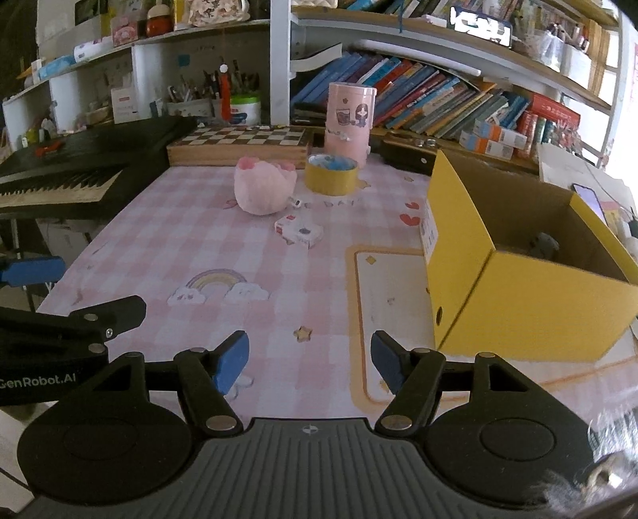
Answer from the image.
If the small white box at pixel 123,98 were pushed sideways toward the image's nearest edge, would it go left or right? left
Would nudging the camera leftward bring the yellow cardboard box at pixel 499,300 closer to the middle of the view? no
